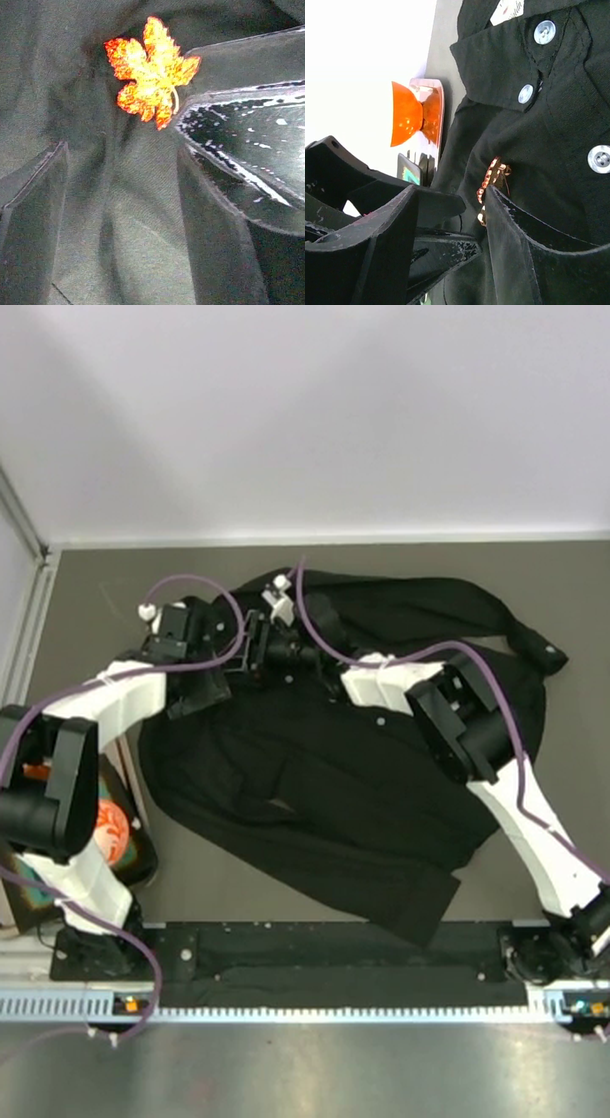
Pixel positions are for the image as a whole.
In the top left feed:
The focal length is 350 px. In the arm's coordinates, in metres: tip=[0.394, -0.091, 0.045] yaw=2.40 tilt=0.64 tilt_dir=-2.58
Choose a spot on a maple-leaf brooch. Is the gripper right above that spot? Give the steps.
Maple-leaf brooch: pixel (151, 71)
Spot straight below the gripper: (113, 135)
Gap right in the picture ≈ 0.014 m
Gap up in the picture ≈ 0.033 m
Picture right, in the arm's axes = (cos(yaw), sin(yaw)) = (cos(2.40), sin(2.40)) = (-0.737, 0.675)
Picture up, in the arm's axes = (-sin(yaw), cos(yaw)) = (-0.675, -0.737)
Move = gap right × picture right + gap up × picture up = 0.014 × (-0.737, 0.675) + 0.033 × (-0.675, -0.737) = (-0.033, -0.015) m
Goal = tip + move = (0.394, -0.091) + (-0.033, -0.015) = (0.361, -0.106) m
Length of the move = √((-0.033)² + (-0.015)²) = 0.036 m
Lined up (within 0.02 m)? 0.036 ≥ 0.02, so no
